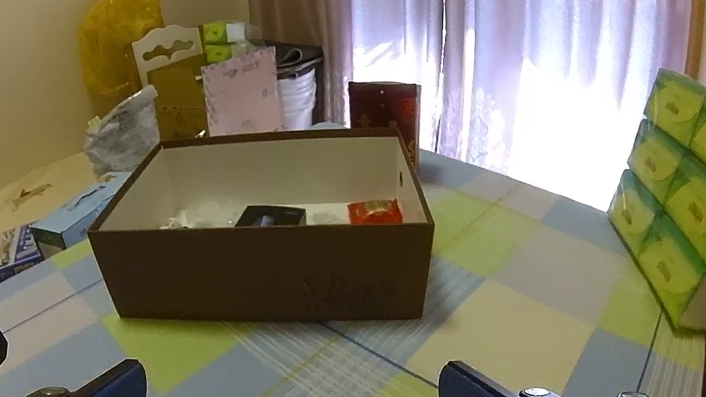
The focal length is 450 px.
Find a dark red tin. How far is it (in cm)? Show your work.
Location: (384, 112)
Opposite edges: (350, 121), (418, 124)
Span in the image = √((418 − 350)² + (124 − 121)²) = 68 px
True span ≈ 10.0 cm
Distance from the camera = focal length × true span ÷ span in the image = 450 × 10.0 ÷ 68 = 66.2 cm
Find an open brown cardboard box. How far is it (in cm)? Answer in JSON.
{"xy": [270, 274], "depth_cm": 42.7}
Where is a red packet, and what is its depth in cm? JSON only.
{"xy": [375, 211], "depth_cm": 58.3}
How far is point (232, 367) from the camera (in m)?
0.417
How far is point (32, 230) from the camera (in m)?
0.836
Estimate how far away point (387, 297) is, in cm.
43.6
